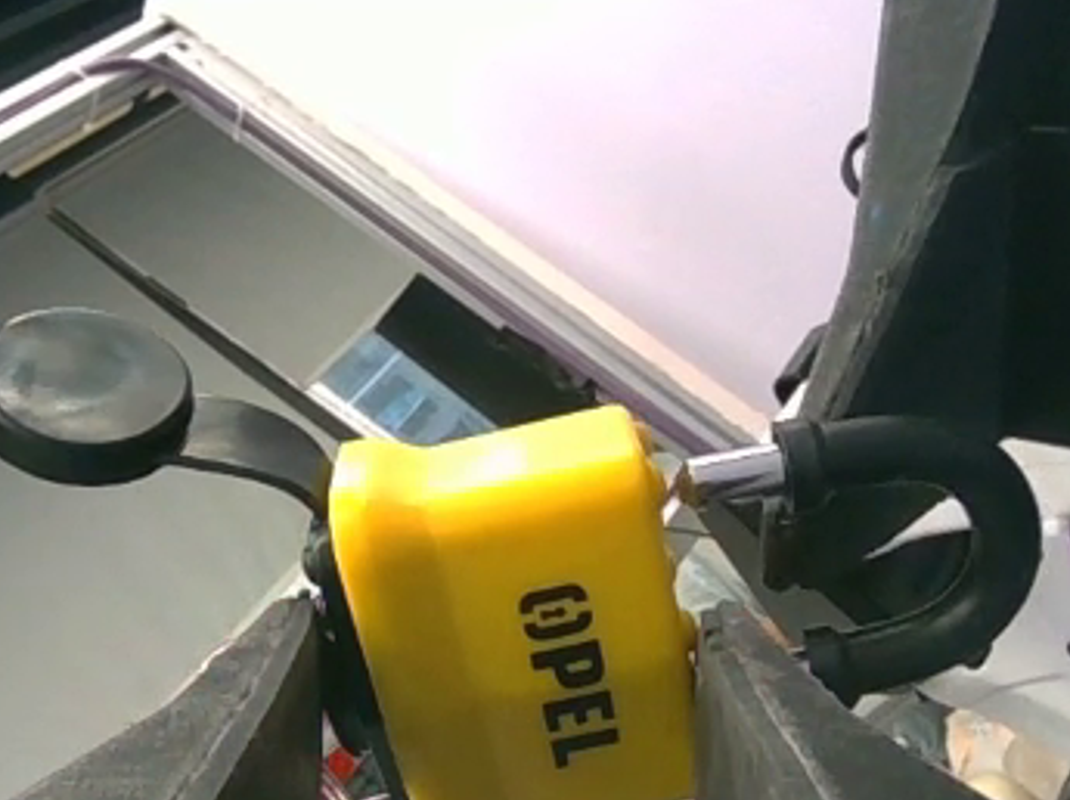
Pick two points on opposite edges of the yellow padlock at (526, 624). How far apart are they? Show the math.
Real span ≈ 3.2 cm
Edges: (370, 670), (671, 582)
Apparent span = √((671 - 370)² + (670 - 582)²) = 314 px
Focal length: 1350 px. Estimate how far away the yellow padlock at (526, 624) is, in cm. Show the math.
Distance from the camera = focal length · real span / apparent span = 1350 · 3.2 / 314 = 13.8 cm
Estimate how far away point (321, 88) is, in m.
0.927
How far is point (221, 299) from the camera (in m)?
3.523
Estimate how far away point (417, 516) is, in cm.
13.7
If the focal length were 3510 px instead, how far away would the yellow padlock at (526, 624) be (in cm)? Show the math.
Distance from the camera = focal length · real span / apparent span = 3510 · 3.2 / 314 = 35.8 cm
